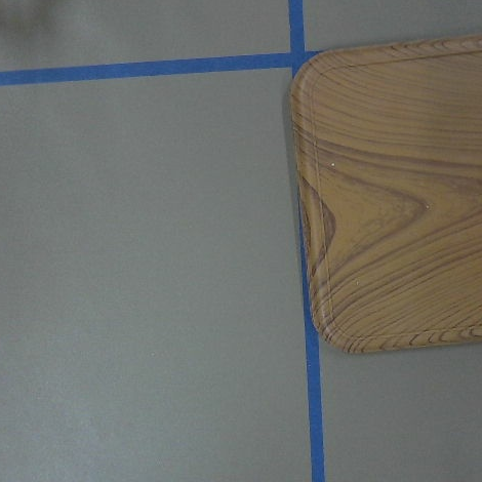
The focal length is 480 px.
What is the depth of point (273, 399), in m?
0.361
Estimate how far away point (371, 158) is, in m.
0.331
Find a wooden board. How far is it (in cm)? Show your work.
Position in the image: (437, 146)
Opposite edges: (441, 40), (471, 340)
Span in pixels = √((471 - 441)² + (340 - 40)²) = 301 px
Actual span ≈ 21.0 cm
Distance = focal length · actual span / span in pixels = 480 · 21.0 / 301 = 33.5 cm
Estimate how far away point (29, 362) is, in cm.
36.3
